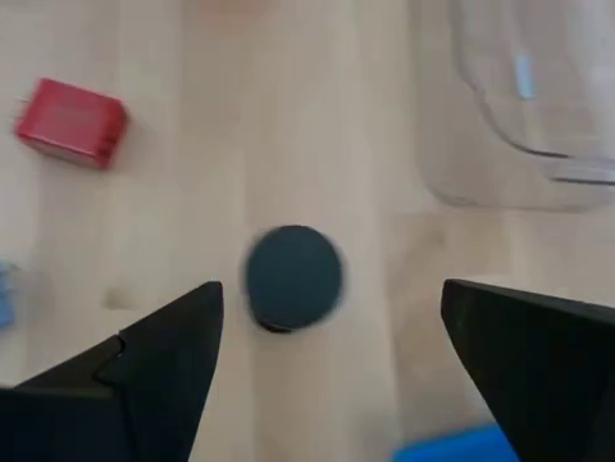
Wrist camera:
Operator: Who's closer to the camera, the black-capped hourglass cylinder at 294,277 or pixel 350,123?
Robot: the black-capped hourglass cylinder at 294,277
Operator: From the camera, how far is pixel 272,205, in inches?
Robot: about 11.6 inches
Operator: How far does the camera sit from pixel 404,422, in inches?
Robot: about 10.5 inches
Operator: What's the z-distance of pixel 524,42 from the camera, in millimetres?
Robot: about 351 millimetres
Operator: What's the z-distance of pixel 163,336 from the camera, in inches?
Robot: about 2.9 inches
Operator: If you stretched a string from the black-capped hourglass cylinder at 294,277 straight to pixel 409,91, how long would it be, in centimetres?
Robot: about 21.2 centimetres
